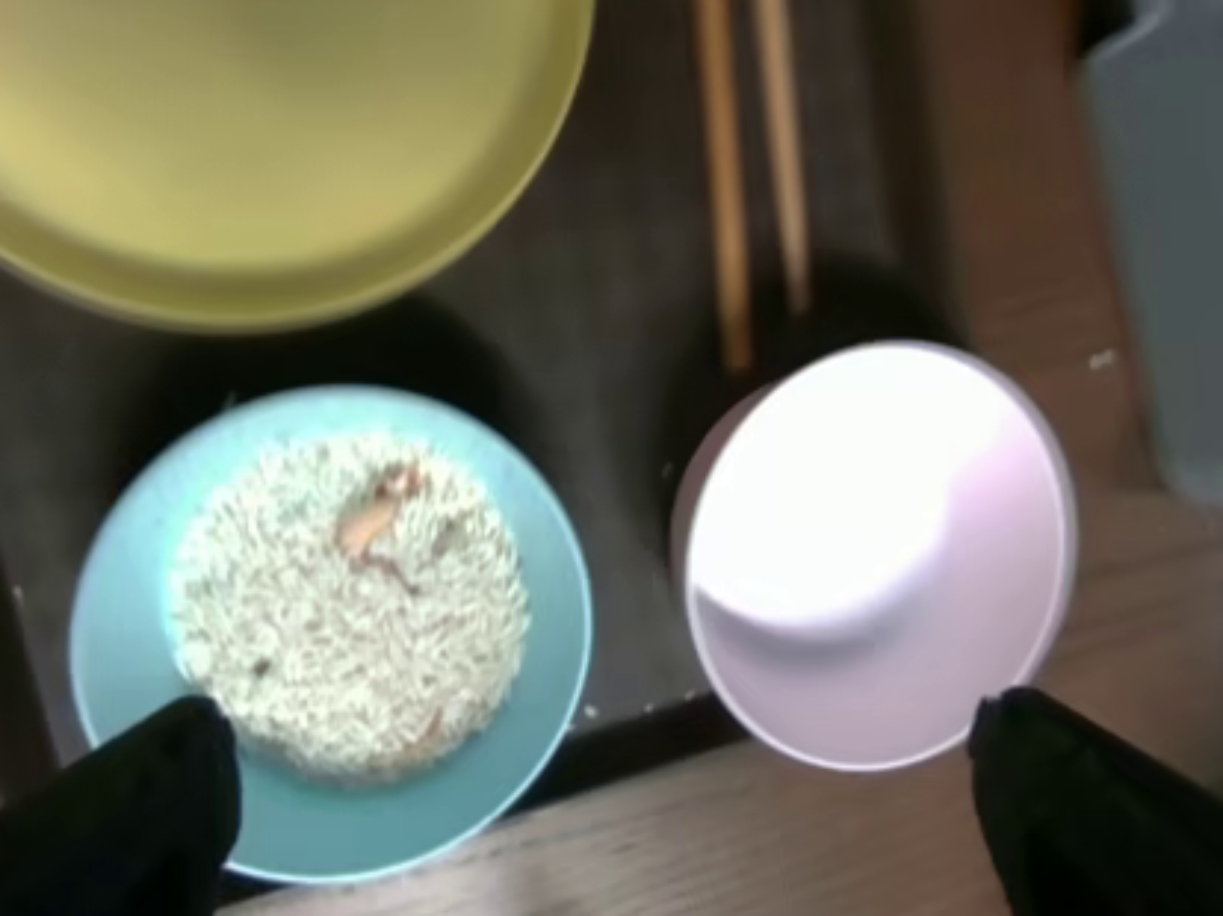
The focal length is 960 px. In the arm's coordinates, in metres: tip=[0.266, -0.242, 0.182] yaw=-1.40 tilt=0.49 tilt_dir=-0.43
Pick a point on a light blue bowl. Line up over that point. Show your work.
Light blue bowl: at (326, 834)
Where the gripper would land: (408, 492)
Offset right in the image ≈ -0.022 m
Offset up in the image ≈ -0.085 m
Image right, in the arm's axes = (cos(yaw), sin(yaw)) = (cos(-1.40), sin(-1.40)) = (0.170, -0.985)
Image up, in the arm's axes = (-sin(yaw), cos(yaw)) = (0.985, 0.170)
Move = offset right · image right + offset up · image up = -0.022 · (0.170, -0.985) + (-0.085) · (0.985, 0.170) = (-0.087, 0.007) m
Target = tip + move = (0.266, -0.242) + (-0.087, 0.007) = (0.179, -0.235) m
Length of the move = √((-0.087)² + 0.007²) = 0.087 m
Lined up to begin with (within 0.02 m)? 0.087 ≥ 0.02, so no
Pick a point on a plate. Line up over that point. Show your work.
Plate: at (208, 78)
Where the gripper would land: (408, 492)
Offset right in the image ≈ -0.051 m
Offset up in the image ≈ 0.109 m
Image right, in the arm's axes = (cos(yaw), sin(yaw)) = (cos(-1.40), sin(-1.40)) = (0.170, -0.985)
Image up, in the arm's axes = (-sin(yaw), cos(yaw)) = (0.985, 0.170)
Move = offset right · image right + offset up · image up = -0.051 · (0.170, -0.985) + 0.109 · (0.985, 0.170) = (0.099, 0.069) m
Target = tip + move = (0.266, -0.242) + (0.099, 0.069) = (0.365, -0.173) m
Length of the move = √(0.099² + 0.069²) = 0.121 m
Lined up to begin with (within 0.02 m)? 0.121 ≥ 0.02, so no
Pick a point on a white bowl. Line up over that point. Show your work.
White bowl: at (875, 506)
Where the gripper would land: (408, 492)
Offset right in the image ≈ 0.148 m
Offset up in the image ≈ -0.009 m
Image right, in the arm's axes = (cos(yaw), sin(yaw)) = (cos(-1.40), sin(-1.40)) = (0.170, -0.985)
Image up, in the arm's axes = (-sin(yaw), cos(yaw)) = (0.985, 0.170)
Move = offset right · image right + offset up · image up = 0.148 · (0.170, -0.985) + (-0.009) · (0.985, 0.170) = (0.016, -0.147) m
Target = tip + move = (0.266, -0.242) + (0.016, -0.147) = (0.282, -0.389) m
Length of the move = √(0.016² + (-0.147)²) = 0.148 m
Lined up to begin with (within 0.02 m)? 0.148 ≥ 0.02, so no
